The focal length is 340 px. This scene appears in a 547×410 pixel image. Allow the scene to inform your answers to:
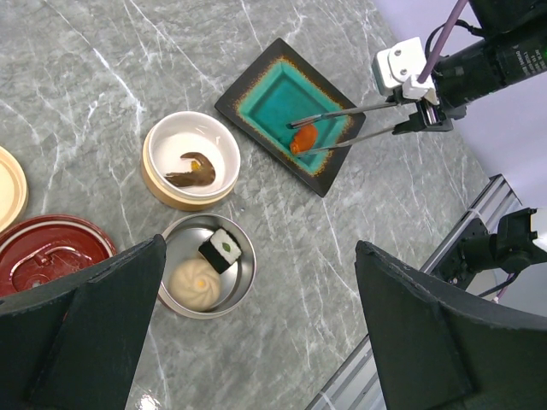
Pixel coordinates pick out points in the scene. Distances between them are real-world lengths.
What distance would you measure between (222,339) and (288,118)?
339 mm

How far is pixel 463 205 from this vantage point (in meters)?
0.698

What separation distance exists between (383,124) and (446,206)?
209 millimetres

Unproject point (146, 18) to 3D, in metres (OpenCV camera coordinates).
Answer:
(-0.182, -0.274, 0.480)

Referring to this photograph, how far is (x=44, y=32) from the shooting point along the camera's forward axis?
407 mm

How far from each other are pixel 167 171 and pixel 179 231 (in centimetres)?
7.4

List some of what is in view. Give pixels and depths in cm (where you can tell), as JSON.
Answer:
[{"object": "red lid", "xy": [47, 252], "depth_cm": 33.7}, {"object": "pale round bun", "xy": [195, 279], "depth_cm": 35.9}, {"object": "white cube", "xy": [220, 249], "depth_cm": 37.9}, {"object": "steel bowl", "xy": [244, 278], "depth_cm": 39.2}, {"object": "cream bowl", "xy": [162, 145], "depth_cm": 40.7}, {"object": "cream lid", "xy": [8, 188]}]

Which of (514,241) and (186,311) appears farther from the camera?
(514,241)

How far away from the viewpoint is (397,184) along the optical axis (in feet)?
2.032

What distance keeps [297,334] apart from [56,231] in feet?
1.020

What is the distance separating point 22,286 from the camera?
1.053ft

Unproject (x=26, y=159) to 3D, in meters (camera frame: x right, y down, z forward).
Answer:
(-0.266, -0.052, 0.359)

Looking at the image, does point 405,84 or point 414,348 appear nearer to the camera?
point 414,348

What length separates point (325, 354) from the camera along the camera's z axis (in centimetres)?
45.3

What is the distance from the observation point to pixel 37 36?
0.402 m

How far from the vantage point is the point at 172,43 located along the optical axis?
0.487 metres

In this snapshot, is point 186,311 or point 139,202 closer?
point 186,311

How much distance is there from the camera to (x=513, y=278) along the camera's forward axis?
570 millimetres
